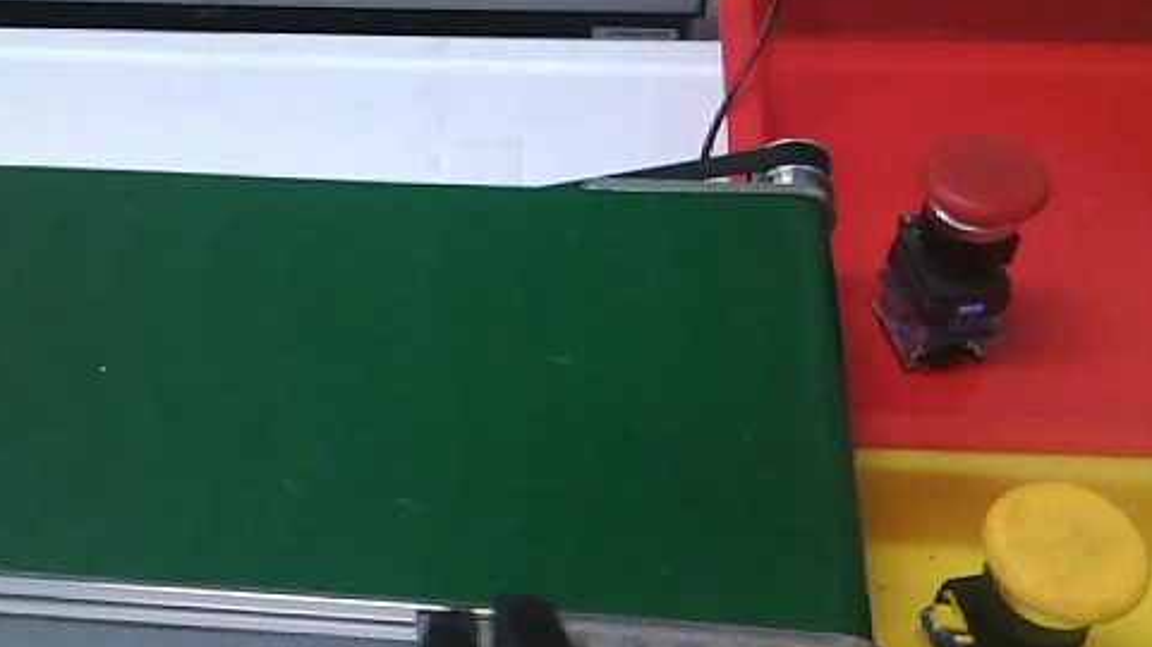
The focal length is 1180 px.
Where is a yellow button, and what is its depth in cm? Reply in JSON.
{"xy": [1066, 552], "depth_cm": 28.3}
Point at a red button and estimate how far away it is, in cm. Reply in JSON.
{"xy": [985, 180], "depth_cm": 35.9}
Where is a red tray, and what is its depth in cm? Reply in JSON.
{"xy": [1114, 61], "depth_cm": 50.1}
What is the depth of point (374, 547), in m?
0.303
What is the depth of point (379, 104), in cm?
51.4
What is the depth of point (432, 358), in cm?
33.9
